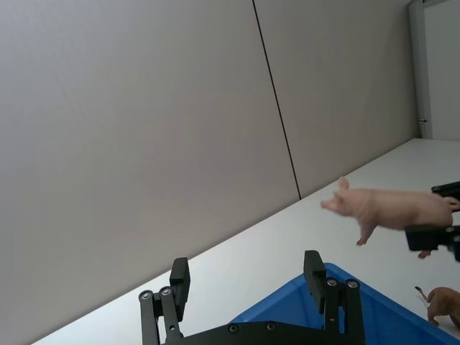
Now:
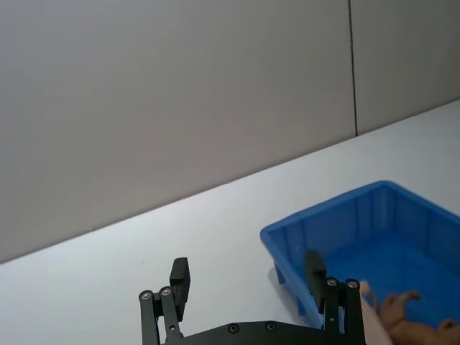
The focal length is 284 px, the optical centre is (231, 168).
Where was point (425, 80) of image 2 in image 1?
[352, 140]
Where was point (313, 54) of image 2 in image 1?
[246, 129]
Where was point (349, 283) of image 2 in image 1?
on the gripper
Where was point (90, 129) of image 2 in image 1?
[7, 235]
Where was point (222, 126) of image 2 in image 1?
[162, 209]
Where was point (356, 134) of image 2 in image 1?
[300, 197]
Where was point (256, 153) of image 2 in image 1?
[202, 231]
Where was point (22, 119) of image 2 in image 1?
out of view
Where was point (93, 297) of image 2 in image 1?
out of view
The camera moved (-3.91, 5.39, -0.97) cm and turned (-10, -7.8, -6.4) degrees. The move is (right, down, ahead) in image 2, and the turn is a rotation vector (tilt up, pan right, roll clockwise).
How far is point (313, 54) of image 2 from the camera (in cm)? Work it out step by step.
Match in image 1: (246, 129)
Lens distortion: small
With the camera's turn undone = (246, 129) rotated by (10, 7.8, 6.4) degrees = (294, 80)
Shift in y = 80 - 54 = 26 px
Pixels from centre = 80 - 168 = -88 px
Depth = (focal length · move down - pixels from centre · move ahead) / shift = (284 · 5.39 - (-88) · (-0.97)) / 26 = (1530.76 - 85.36) / 26 = 1445.4 / 26 = 55.6 cm
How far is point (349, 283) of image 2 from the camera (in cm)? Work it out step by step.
Match in image 1: it moves with the camera, so can't triangulate
Depth ≈ 15.2 cm
